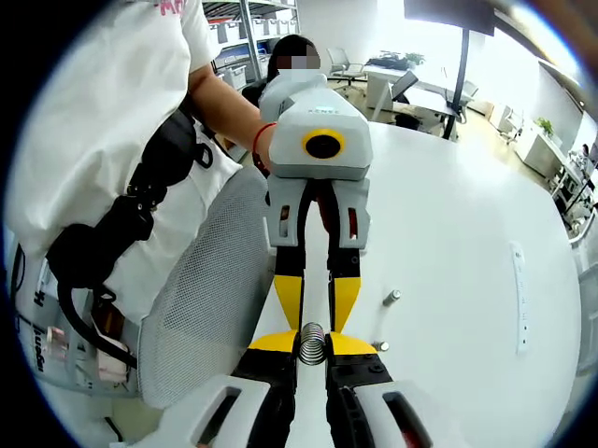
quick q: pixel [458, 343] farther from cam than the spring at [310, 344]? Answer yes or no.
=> Yes
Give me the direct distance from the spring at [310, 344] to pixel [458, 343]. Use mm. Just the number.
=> 334
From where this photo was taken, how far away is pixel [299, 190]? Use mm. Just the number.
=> 157
